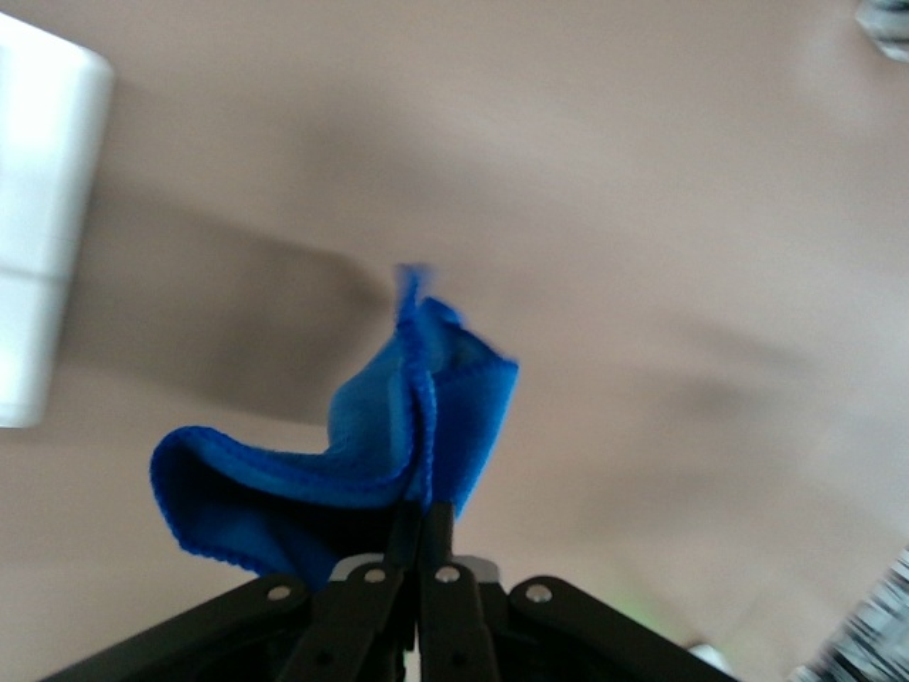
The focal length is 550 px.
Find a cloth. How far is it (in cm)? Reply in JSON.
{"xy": [415, 422], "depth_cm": 15.6}
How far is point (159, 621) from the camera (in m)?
0.49
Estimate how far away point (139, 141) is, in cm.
31.8
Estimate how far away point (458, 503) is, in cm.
17.0
